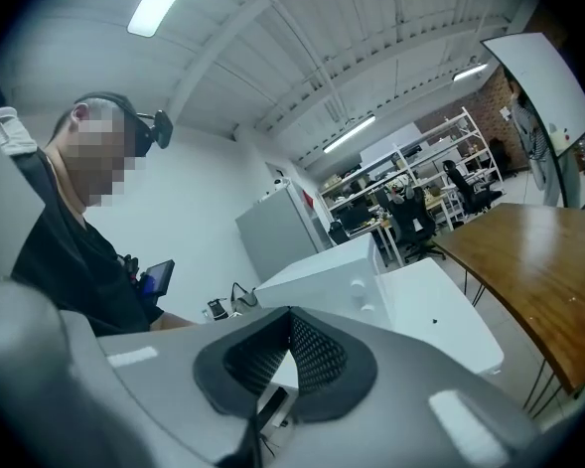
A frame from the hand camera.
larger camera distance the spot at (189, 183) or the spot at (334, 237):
the spot at (334, 237)
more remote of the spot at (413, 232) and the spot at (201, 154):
the spot at (413, 232)
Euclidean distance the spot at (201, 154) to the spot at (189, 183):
0.43 m
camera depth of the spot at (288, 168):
2.22 m
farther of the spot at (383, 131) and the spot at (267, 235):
the spot at (383, 131)
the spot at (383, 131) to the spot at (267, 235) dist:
3.61 m
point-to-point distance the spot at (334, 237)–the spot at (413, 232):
1.14 m
